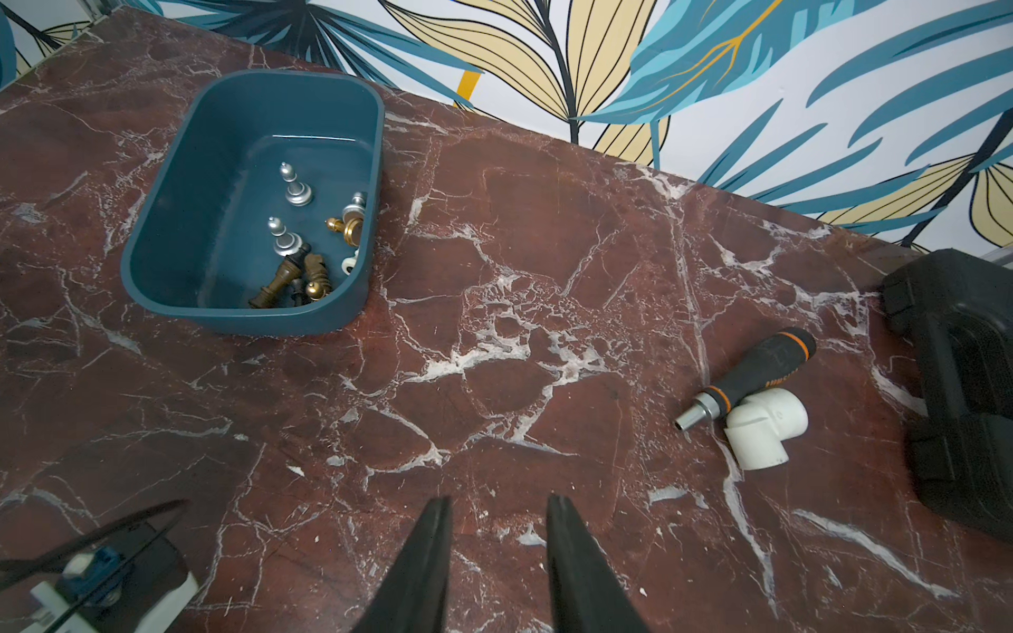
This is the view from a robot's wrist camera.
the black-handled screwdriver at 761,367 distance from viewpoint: 31.1 centimeters.
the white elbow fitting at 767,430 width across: 6.4 centimeters.
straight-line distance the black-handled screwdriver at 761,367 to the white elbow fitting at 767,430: 5.4 centimeters.
